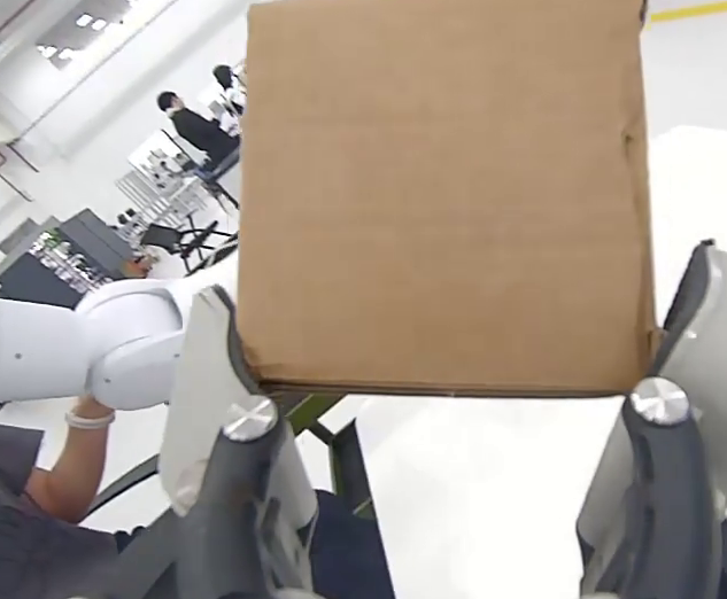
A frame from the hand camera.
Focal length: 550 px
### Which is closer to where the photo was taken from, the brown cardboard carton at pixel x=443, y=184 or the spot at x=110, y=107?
The brown cardboard carton at pixel x=443, y=184

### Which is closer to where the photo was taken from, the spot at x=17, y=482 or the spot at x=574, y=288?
The spot at x=574, y=288

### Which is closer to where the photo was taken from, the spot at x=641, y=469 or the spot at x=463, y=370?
The spot at x=641, y=469

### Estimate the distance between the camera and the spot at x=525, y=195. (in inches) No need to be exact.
4 in

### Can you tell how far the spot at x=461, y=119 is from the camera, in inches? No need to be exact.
4 in

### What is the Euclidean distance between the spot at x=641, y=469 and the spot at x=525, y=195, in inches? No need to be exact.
2 in

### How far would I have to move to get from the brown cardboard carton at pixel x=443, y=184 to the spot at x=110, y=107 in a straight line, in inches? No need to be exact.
287 in

